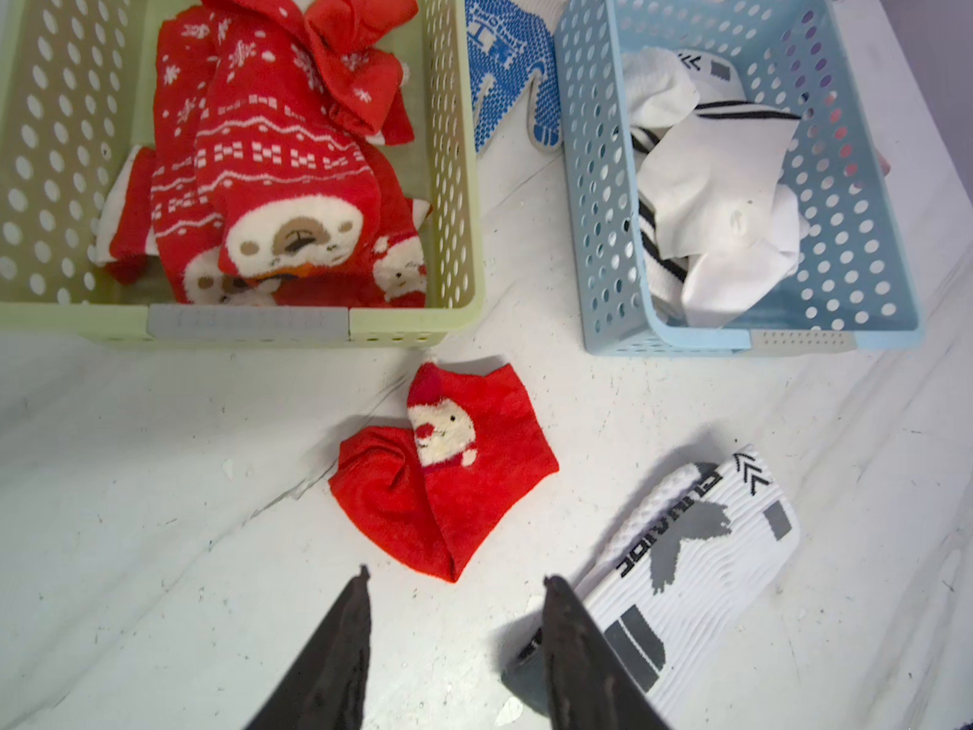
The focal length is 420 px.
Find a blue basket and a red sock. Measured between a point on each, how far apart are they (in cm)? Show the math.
Blue basket: pixel (844, 306), depth ≈ 31.1 cm
Red sock: pixel (482, 448), depth ≈ 25.2 cm
Gap across the image ≈ 28.9 cm
Depth gap = 31.1 − 25.2 = 5.9 cm
Distance = √(gap across the image² + depth gap²) = √(28.9² + 5.9²) = 29.5 cm
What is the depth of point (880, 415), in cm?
35.9
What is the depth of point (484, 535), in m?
0.24
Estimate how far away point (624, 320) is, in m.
0.25
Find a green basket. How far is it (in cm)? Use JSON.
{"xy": [75, 70], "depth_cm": 21.4}
